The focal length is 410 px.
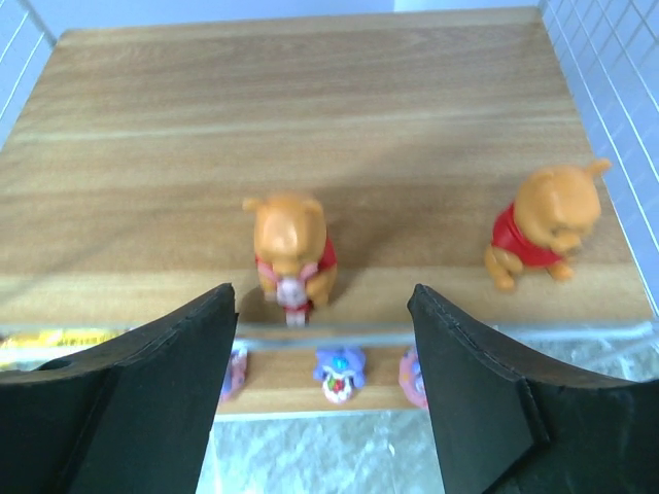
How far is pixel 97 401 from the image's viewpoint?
6.5 centimetres

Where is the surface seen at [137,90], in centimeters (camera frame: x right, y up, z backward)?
(-11.0, 8.5, -22.0)

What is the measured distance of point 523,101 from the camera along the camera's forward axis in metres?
0.20

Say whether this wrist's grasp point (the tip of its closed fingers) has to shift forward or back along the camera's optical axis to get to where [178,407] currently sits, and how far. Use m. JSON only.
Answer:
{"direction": "back", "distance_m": 0.052}

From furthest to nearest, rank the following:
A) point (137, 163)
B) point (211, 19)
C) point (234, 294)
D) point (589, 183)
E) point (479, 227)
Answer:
point (211, 19) > point (137, 163) > point (479, 227) > point (234, 294) > point (589, 183)

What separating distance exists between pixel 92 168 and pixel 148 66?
0.07m

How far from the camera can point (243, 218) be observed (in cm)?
17.7

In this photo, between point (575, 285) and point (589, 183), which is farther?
point (575, 285)

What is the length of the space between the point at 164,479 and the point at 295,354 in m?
0.30

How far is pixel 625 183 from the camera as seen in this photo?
16.8cm

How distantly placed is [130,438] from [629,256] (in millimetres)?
179

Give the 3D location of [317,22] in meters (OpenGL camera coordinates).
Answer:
(-0.012, 0.132, -0.239)

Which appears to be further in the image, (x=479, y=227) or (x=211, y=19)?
(x=211, y=19)

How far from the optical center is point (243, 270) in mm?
165

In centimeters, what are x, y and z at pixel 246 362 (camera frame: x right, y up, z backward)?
(-8.5, -10.9, -37.5)

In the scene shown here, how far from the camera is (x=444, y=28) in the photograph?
230 mm

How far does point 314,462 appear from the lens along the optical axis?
35.3 centimetres

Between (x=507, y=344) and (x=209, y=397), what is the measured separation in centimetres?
8.5

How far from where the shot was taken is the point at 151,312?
0.521ft

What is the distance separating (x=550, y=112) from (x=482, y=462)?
0.18 metres

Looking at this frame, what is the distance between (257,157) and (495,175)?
11.0 centimetres

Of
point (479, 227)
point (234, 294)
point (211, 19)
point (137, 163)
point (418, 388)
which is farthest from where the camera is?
point (418, 388)

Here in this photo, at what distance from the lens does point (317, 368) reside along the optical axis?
35.7 cm

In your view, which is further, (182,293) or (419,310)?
(182,293)

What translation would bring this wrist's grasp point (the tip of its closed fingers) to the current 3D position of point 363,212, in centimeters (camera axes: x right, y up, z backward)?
(1.7, 3.2, -2.5)

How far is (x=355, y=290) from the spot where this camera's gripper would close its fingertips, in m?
0.01

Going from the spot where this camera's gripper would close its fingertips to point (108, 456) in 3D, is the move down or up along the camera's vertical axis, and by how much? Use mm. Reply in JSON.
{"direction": "down", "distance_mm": 18}
